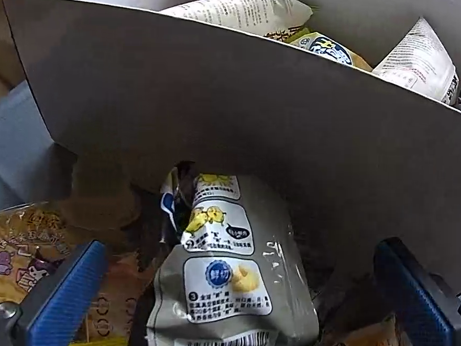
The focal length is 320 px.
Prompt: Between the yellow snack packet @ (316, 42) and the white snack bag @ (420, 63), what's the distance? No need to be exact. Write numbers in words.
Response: seventy-three millimetres

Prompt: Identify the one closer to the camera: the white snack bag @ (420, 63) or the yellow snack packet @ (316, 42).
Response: the white snack bag

